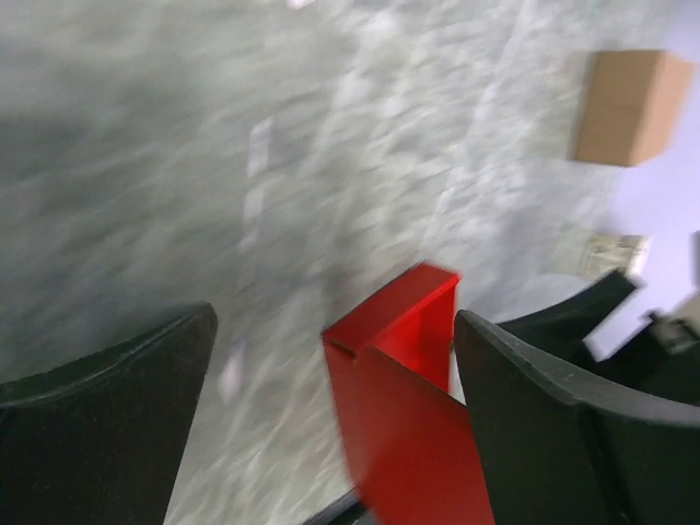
Are the camera and the point at (357,125) separated by more than 0.082 m? Yes or no?
Answer: Yes.
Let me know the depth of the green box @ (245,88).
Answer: Not found.
Give the pixel coordinates of any box.
Answer: (410,372)
